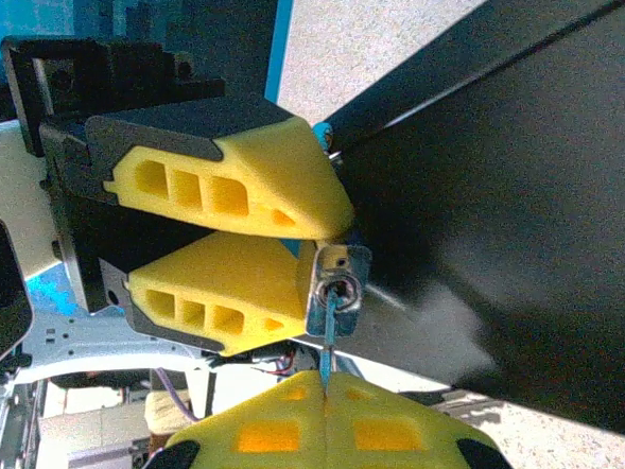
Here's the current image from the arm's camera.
Tell me the distance between the camera and the spot at (x=583, y=110). -> about 6.8cm
Which one is closer to the lens, the spot at (x=458, y=55) or the spot at (x=394, y=42), in this image? -> the spot at (x=458, y=55)
Which of these is closer to the viewer: the spot at (x=102, y=144) or the spot at (x=586, y=33)? -> the spot at (x=586, y=33)
